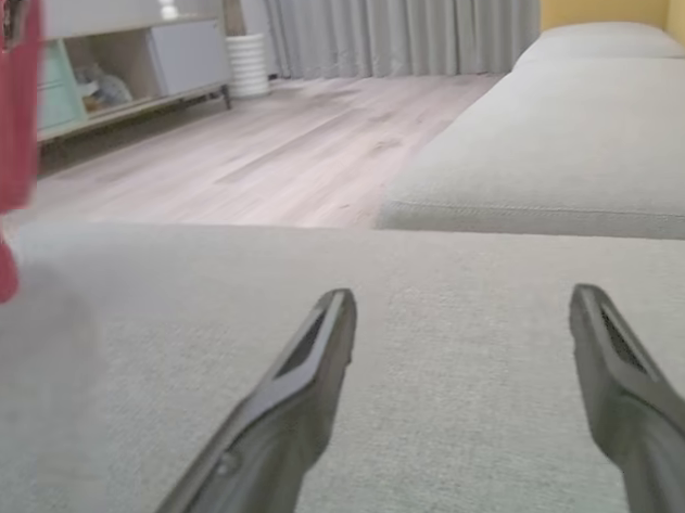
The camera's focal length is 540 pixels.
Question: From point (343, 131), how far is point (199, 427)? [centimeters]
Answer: 229.2 centimeters

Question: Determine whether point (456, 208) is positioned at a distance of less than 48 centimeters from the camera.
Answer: no

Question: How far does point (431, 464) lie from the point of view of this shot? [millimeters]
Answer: 223 millimeters

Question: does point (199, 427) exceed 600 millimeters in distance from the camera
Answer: no

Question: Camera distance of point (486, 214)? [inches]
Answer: 23.7 inches

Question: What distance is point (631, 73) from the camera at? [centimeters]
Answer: 110.8 centimeters

